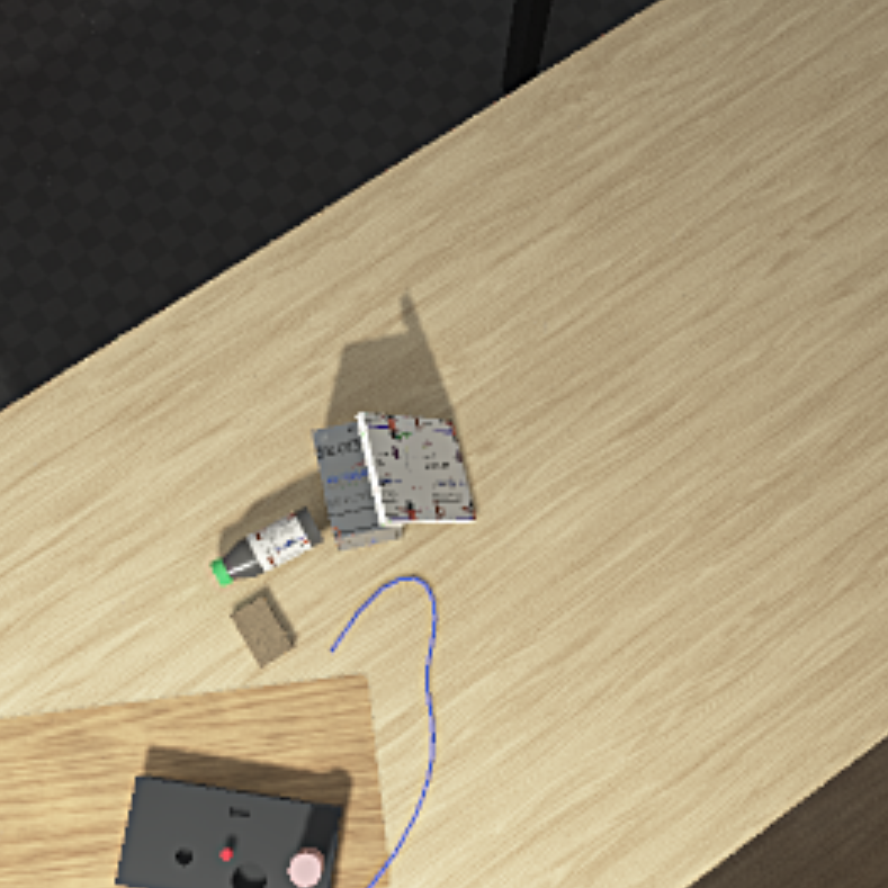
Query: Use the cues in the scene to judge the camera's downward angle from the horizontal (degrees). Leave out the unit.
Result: 74
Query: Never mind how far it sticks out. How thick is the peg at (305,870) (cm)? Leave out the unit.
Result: 3.1
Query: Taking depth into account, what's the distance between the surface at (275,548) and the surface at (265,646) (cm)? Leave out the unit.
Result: 10.6
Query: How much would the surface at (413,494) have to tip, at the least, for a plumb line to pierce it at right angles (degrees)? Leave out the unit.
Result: 45
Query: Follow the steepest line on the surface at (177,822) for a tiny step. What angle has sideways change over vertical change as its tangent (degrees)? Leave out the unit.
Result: 90
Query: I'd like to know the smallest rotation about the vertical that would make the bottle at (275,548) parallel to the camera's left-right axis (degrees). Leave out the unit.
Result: 29
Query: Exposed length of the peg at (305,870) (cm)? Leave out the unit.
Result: 4.1
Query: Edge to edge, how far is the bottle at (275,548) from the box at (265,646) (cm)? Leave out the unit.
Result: 2.1
